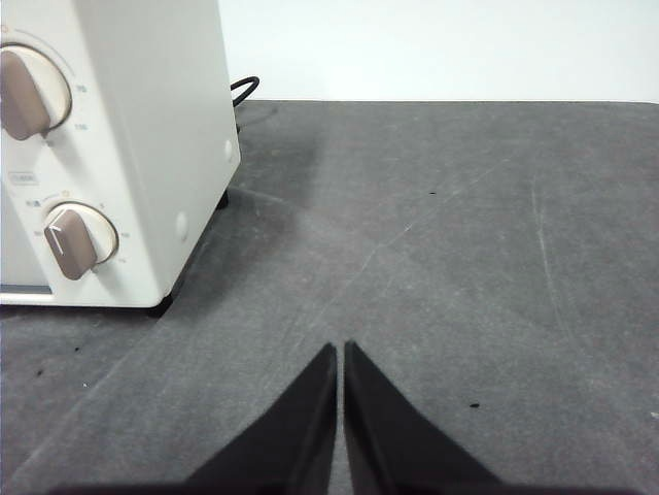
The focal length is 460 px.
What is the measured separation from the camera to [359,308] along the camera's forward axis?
1.037 feet

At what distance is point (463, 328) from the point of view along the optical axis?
0.983 feet

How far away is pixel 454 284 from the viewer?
337 millimetres

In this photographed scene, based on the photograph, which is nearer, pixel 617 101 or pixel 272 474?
pixel 272 474

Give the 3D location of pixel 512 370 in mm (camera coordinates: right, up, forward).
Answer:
(101, -72, 270)

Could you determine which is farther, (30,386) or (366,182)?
(366,182)

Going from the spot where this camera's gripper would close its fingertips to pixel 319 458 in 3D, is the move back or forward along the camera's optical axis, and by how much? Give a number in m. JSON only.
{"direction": "back", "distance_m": 0.032}

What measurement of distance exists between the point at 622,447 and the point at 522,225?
21.1 centimetres

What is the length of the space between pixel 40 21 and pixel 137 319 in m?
0.185

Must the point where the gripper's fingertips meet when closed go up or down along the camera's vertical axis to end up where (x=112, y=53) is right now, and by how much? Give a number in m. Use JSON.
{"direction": "up", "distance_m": 0.116}

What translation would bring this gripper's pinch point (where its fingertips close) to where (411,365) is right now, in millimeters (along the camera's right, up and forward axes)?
(42, -41, 151)

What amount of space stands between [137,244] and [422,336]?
0.177m

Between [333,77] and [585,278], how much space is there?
18.39 inches

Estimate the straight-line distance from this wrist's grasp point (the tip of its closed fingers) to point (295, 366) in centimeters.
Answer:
15.9

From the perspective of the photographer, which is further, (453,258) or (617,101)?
(617,101)

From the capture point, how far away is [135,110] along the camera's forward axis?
23.2 cm

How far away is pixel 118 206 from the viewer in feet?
0.773

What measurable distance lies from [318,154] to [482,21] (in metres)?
0.301

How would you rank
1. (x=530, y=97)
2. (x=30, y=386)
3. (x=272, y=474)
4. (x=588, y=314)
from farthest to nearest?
(x=530, y=97)
(x=588, y=314)
(x=30, y=386)
(x=272, y=474)

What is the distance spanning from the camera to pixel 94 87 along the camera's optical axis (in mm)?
201

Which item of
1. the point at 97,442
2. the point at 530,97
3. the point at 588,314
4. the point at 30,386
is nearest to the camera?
the point at 97,442

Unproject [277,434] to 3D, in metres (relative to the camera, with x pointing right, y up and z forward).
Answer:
(-0.010, -0.032, 0.078)

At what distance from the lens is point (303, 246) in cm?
37.9

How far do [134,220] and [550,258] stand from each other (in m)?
0.297

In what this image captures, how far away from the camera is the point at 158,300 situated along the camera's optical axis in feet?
0.896

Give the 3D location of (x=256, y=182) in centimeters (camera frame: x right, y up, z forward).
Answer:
(-8.3, 6.6, 47.8)

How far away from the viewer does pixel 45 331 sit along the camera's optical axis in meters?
0.298
